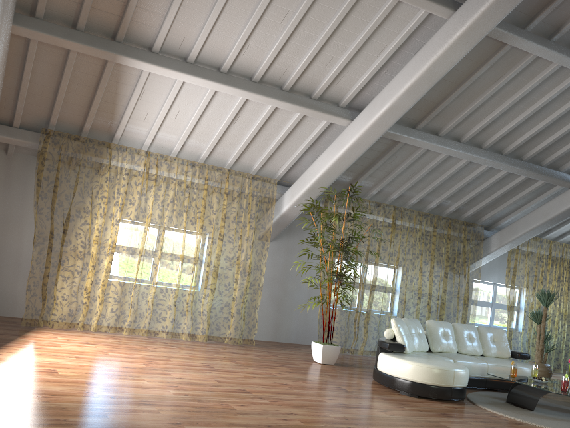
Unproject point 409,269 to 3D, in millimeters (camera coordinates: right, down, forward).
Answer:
(2726, 1207, 13095)

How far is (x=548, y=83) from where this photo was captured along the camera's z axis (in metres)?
7.92

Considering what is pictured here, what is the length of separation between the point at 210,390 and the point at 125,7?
405 centimetres

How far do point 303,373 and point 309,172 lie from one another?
2.98 m

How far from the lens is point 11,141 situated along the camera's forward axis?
7629 mm

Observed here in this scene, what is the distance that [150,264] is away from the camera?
46.8 ft

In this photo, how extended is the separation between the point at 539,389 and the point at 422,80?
358cm

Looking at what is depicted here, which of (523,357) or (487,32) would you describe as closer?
(487,32)

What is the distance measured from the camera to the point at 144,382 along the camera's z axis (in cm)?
514

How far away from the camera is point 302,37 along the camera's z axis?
22.4 feet

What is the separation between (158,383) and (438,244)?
11166 millimetres

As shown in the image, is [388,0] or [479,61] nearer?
[388,0]

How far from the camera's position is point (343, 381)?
22.4 feet

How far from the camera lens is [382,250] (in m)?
14.6

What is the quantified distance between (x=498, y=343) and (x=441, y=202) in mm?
2744

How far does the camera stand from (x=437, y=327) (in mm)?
8081

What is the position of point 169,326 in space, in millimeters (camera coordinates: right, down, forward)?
(-2708, 2629, 13773)

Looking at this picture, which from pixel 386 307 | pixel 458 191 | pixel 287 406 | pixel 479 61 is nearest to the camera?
pixel 287 406

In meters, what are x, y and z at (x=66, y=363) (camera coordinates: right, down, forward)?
(-2.05, 1.39, 5.48)

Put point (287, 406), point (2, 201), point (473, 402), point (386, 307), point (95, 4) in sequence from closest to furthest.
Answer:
point (287, 406) < point (95, 4) < point (473, 402) < point (2, 201) < point (386, 307)

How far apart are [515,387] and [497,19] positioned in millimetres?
4027

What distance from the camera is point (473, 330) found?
8.42 m

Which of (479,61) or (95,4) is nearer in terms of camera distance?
(95,4)
